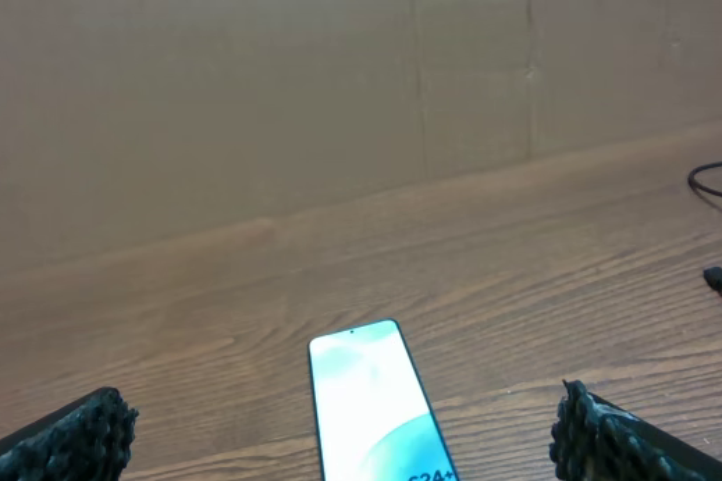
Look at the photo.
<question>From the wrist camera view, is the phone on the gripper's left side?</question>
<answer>No</answer>
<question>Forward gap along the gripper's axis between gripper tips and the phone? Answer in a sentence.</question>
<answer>For the fingertips to be even with the phone, the arm must advance 0.145 meters.</answer>
